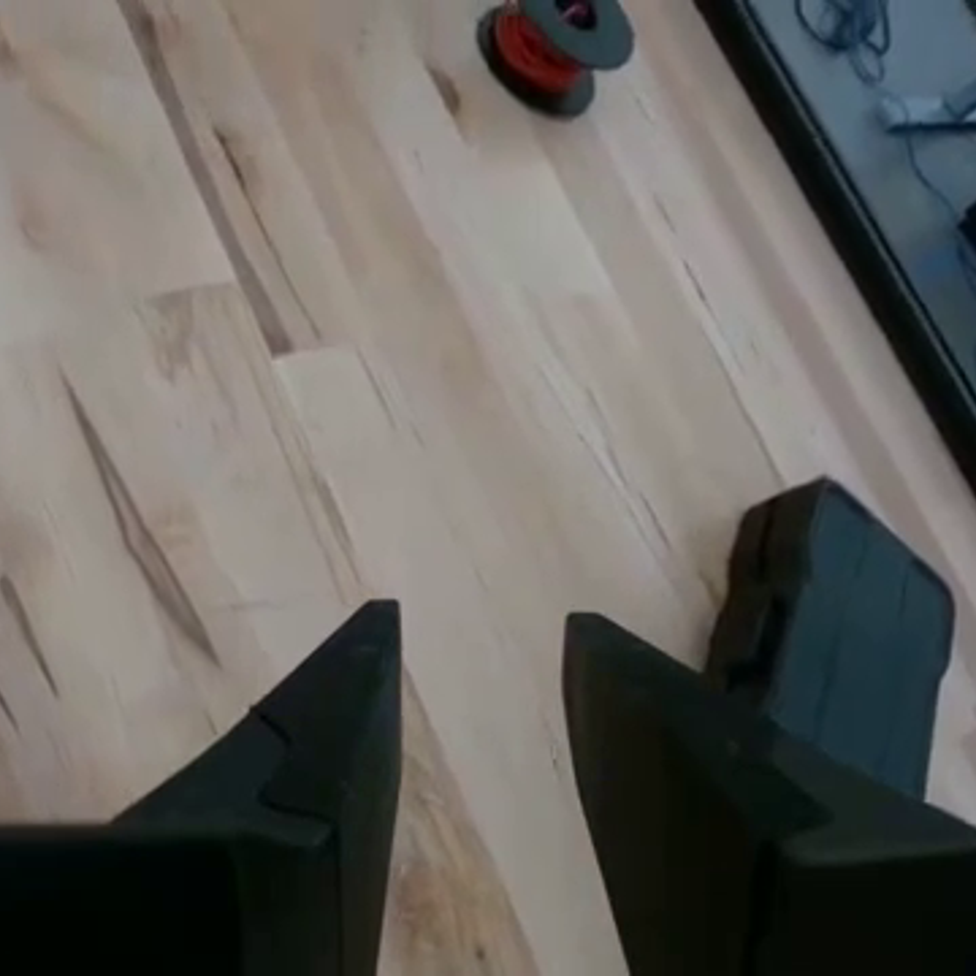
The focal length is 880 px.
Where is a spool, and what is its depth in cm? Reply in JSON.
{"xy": [554, 55], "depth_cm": 40.1}
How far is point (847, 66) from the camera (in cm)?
225.1
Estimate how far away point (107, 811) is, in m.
0.235
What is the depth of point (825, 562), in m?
0.340
